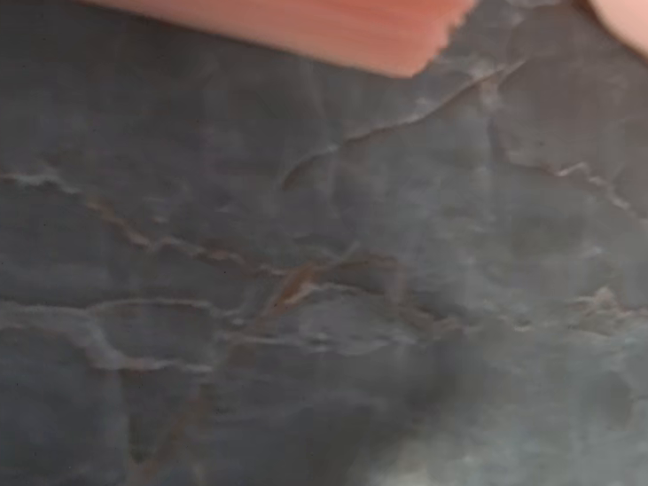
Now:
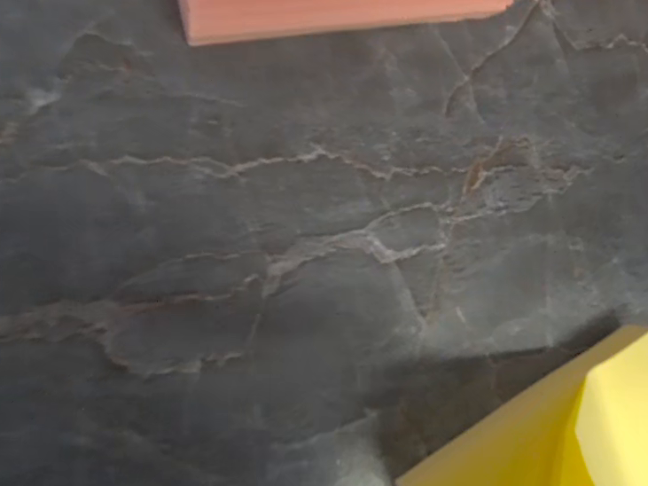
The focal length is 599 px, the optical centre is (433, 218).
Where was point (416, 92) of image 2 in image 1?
[244, 143]
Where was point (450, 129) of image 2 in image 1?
[280, 210]
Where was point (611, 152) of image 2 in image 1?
[512, 314]
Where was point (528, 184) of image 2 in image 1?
[374, 321]
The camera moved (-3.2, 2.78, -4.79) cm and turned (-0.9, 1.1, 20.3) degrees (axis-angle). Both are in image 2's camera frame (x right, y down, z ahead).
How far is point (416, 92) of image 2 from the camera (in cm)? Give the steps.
In image 1: (244, 143)
Lens distortion: small, but non-square pixels can throw off triangulation
Depth by eye ≈ 14.8 cm
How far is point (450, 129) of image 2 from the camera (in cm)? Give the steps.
In image 1: (280, 210)
Lens distortion: small
Corrected for the turn = (280, 210) rotated by (0.9, -1.1, -20.3) degrees = (273, 257)
Disparity in x = 273 - 450 = -177 px
Pixels from centre = 273 - 433 = -160 px
Depth = (focal length × move right - pixels from centre × move ahead) / disparity = (599 × (-3.2) - (-160) × (-4.79)) / (-177) = (-1916.8 - 766.4) / (-177) = -2683.2 / (-177) = 15.2 cm
